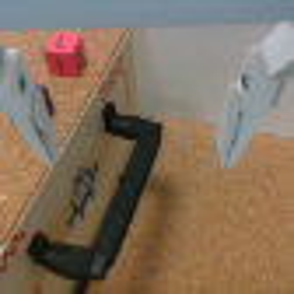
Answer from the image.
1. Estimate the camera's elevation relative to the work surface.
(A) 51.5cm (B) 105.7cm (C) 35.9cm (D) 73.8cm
(A) 51.5cm
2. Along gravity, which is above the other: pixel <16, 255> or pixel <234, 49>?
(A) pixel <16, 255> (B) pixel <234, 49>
(A) pixel <16, 255>
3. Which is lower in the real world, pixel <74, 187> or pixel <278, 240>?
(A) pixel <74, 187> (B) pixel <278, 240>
(B) pixel <278, 240>
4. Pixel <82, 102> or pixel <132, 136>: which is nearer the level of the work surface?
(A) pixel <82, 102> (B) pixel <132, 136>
(B) pixel <132, 136>
